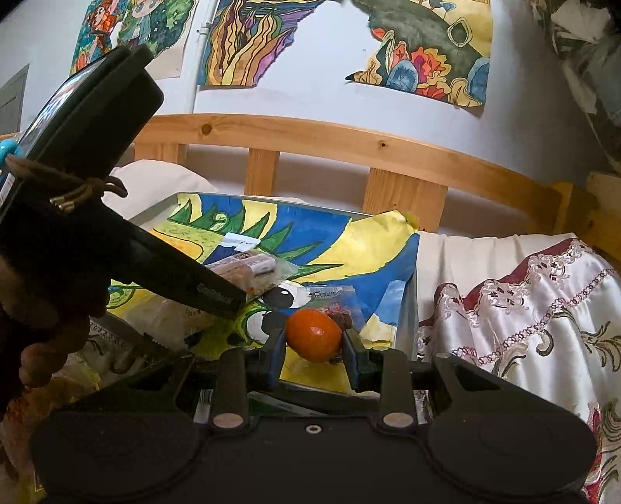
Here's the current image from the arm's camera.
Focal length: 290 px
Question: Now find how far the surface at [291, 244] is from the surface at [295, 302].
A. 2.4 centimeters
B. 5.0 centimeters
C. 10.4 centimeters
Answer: C

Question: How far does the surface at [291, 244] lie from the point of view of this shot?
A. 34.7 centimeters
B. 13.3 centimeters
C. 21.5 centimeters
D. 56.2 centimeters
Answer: A

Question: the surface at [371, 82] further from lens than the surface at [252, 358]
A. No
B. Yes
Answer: B

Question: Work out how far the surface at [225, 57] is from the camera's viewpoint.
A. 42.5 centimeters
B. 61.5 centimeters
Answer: A

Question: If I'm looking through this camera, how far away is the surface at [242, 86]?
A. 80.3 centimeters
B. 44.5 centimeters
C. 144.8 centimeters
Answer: B

